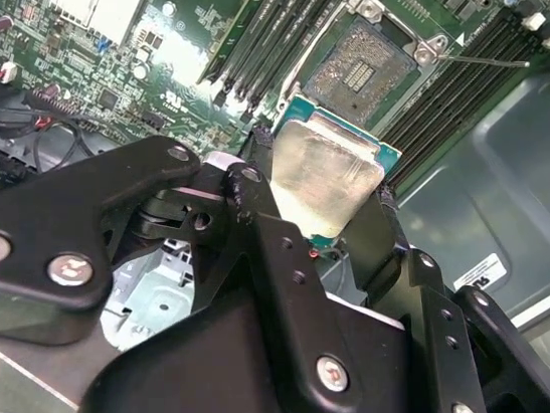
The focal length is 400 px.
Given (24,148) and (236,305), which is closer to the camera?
(236,305)

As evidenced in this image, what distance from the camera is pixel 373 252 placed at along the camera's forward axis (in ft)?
0.44

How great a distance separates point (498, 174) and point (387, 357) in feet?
0.67

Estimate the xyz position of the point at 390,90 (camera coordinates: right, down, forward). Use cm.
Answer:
(7.7, -7.7, 26.3)

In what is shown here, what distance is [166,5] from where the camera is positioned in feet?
0.79

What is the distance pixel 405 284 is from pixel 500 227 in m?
0.14

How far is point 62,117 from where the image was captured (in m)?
0.28

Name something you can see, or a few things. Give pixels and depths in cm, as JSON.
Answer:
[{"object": "thin metal lever", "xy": [484, 61], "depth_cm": 24.6}]

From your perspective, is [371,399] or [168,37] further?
[168,37]

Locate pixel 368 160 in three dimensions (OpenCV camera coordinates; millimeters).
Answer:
(33, -16, 141)

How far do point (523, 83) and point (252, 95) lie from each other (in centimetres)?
18.2

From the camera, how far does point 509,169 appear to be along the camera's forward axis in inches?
9.27

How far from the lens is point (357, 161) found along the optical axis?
14.1 cm

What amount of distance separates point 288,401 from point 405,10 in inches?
9.56

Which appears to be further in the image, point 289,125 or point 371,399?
point 289,125

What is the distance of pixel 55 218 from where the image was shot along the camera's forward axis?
0.225 ft

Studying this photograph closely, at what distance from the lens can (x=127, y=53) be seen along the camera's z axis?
261 millimetres

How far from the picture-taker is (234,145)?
29.7cm
